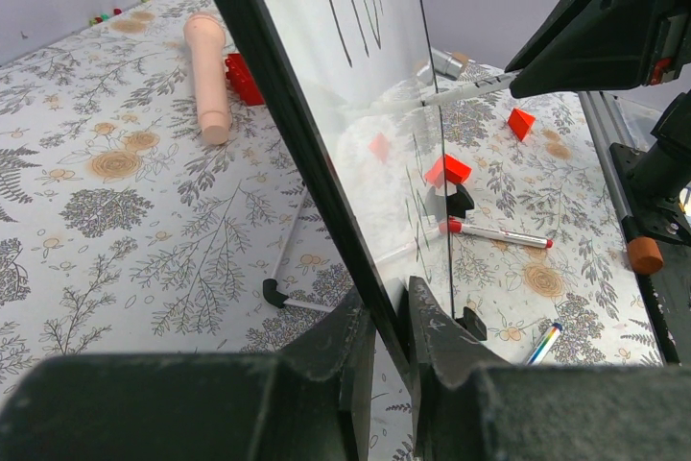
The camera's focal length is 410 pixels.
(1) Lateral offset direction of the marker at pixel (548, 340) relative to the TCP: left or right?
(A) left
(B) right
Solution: B
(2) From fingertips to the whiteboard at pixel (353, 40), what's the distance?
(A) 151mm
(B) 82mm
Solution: B
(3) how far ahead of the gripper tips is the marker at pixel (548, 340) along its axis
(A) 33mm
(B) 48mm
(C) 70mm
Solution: C
